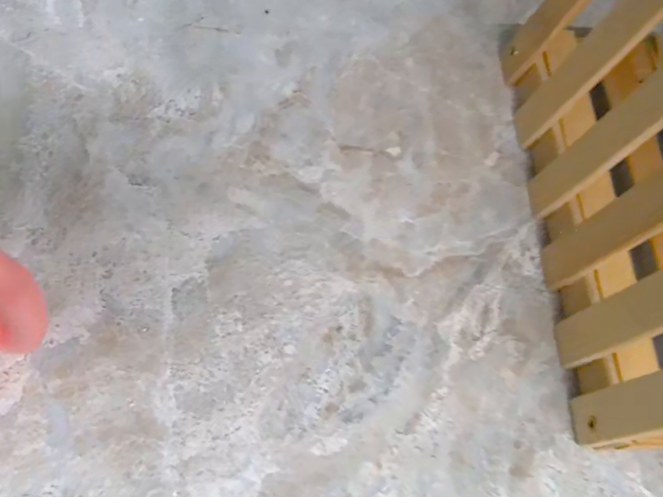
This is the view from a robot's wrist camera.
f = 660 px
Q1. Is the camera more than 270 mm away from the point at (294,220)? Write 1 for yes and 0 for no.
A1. 1

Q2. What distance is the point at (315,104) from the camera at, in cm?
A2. Approximately 37.2 cm.

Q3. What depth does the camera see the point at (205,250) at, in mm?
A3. Somewhere near 324 mm.

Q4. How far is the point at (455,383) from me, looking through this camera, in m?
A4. 0.338 m, roughly.

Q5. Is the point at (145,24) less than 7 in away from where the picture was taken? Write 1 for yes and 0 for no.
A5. 0

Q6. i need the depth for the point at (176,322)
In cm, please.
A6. Depth: 30.7 cm.

